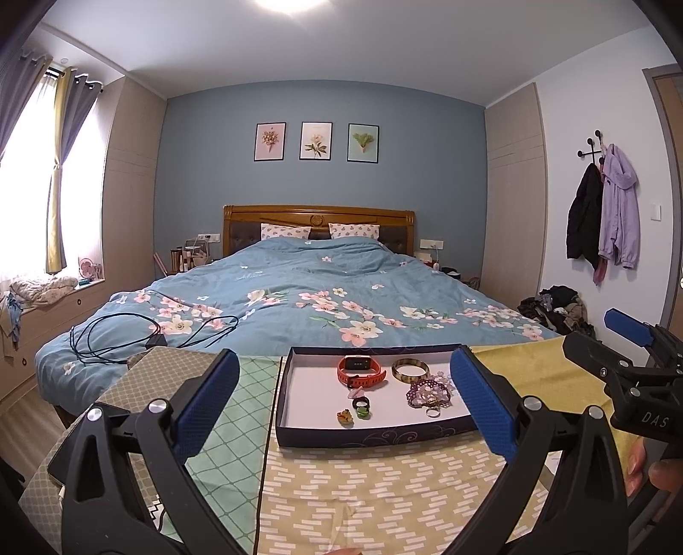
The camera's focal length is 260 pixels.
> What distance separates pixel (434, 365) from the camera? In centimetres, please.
roughly 42.0 cm
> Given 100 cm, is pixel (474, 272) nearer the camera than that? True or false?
false
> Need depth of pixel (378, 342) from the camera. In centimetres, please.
roughly 64.7 cm
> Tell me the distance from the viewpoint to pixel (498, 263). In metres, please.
roughly 2.334 m
